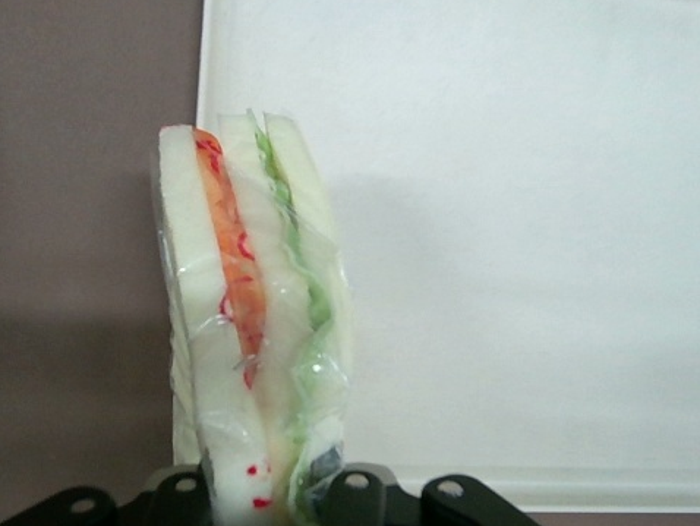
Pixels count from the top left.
the wrapped sandwich at x=255, y=324 distance from viewpoint (mm) ... 132
Euclidean distance the wrapped sandwich at x=255, y=324 to the cream tray at x=570, y=179 (mm) ... 200
depth of the cream tray at x=570, y=179 (mm) ... 274
